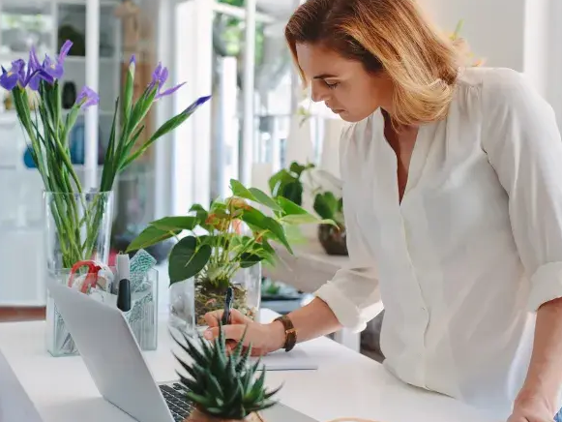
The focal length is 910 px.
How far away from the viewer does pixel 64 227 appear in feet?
5.63

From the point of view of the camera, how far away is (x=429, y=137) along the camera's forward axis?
1579mm

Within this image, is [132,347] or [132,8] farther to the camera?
[132,8]

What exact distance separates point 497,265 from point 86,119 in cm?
478

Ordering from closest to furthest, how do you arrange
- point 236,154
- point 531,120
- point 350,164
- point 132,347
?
point 132,347, point 531,120, point 350,164, point 236,154

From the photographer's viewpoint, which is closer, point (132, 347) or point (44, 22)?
point (132, 347)

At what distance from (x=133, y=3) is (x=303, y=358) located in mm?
4627

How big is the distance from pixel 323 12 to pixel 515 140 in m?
0.38

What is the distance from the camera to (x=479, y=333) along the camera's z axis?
1.60 m

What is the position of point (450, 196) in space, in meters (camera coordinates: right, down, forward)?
(0.28, -0.02, 1.55)

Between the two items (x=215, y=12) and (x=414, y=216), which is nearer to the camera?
(x=414, y=216)

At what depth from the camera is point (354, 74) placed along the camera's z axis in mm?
1549

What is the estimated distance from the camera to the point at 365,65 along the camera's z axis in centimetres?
154

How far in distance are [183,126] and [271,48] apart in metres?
1.07

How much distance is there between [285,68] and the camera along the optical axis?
5190mm

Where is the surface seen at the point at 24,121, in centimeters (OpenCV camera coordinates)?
(-49, -17, 171)

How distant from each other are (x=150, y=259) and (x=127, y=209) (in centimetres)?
460

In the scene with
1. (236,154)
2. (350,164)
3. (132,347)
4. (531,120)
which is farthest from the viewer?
(236,154)

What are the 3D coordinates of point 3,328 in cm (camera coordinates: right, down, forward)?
(-62, 26, 200)

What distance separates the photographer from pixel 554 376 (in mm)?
1390

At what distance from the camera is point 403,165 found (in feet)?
5.45

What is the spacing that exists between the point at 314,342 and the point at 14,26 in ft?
18.1

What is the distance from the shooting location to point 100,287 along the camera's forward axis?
169 centimetres
